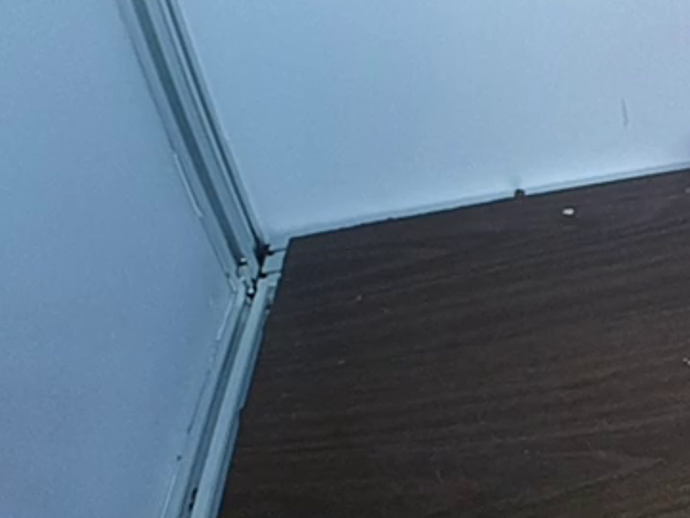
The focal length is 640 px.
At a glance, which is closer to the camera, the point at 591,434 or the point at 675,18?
the point at 591,434

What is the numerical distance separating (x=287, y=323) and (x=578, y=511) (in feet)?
0.713

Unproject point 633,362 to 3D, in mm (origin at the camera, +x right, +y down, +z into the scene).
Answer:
(141, 52, 291)

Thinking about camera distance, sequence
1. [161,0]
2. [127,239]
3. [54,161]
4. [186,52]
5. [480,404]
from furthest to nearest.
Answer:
[186,52] → [161,0] → [127,239] → [54,161] → [480,404]

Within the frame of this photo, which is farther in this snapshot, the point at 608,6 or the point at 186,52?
the point at 186,52

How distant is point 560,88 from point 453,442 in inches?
11.00

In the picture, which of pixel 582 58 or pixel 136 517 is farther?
pixel 582 58

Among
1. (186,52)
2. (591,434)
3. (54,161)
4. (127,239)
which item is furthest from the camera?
(186,52)

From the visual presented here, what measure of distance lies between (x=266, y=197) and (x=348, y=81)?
0.119 metres

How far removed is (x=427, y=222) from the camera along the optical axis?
454 mm

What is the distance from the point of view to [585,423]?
0.891 ft

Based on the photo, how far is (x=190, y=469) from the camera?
36.3 cm

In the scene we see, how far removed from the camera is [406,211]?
0.506m

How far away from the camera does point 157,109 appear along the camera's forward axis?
1.441 ft

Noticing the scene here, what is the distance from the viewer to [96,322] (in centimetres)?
33.7

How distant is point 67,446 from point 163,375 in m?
0.107

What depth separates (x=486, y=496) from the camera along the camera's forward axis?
0.841 feet

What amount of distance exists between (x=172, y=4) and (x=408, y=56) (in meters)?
0.173

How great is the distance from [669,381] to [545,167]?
9.41 inches

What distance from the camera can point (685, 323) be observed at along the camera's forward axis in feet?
0.983

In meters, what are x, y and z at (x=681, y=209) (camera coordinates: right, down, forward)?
(0.219, -0.033, 0.380)

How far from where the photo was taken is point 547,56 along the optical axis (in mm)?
425

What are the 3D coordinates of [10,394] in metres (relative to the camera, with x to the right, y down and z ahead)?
(-0.151, 0.060, 0.260)
